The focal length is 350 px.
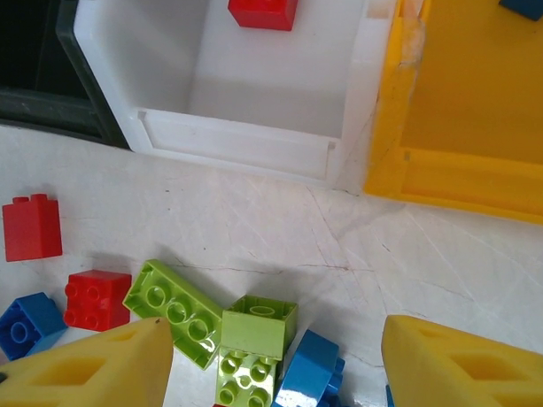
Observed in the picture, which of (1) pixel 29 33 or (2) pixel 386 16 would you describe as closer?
(2) pixel 386 16

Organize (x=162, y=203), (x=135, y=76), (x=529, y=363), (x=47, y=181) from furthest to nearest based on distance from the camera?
(x=47, y=181), (x=162, y=203), (x=135, y=76), (x=529, y=363)

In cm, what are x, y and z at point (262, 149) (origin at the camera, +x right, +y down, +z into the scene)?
(-0.4, -2.4, 15.6)

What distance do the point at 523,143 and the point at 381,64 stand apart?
101 millimetres

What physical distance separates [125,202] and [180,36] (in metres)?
0.11

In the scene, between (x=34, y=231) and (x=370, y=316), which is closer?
(x=370, y=316)

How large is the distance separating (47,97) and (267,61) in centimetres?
12.2

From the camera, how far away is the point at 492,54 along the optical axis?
0.17 metres

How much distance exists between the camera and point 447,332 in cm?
7.8

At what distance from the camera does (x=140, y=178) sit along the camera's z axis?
22.0cm

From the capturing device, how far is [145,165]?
0.719 feet

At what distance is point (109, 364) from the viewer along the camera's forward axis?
2.58 inches

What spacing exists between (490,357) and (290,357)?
13.4 centimetres

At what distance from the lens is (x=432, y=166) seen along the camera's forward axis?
0.13m

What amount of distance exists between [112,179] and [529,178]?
0.724 feet

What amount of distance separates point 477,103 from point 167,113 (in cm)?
14.9

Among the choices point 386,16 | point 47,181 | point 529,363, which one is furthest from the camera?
point 47,181

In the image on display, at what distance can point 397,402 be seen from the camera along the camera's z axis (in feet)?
0.28

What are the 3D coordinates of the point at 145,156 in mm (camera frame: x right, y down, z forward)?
(-80, -30, 219)

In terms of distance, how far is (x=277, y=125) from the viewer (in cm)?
19.6

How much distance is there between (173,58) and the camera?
186 mm

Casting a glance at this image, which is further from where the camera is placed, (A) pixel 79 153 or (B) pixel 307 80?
(A) pixel 79 153

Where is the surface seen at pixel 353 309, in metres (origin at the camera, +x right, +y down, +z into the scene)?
(0.044, 0.056, 0.184)
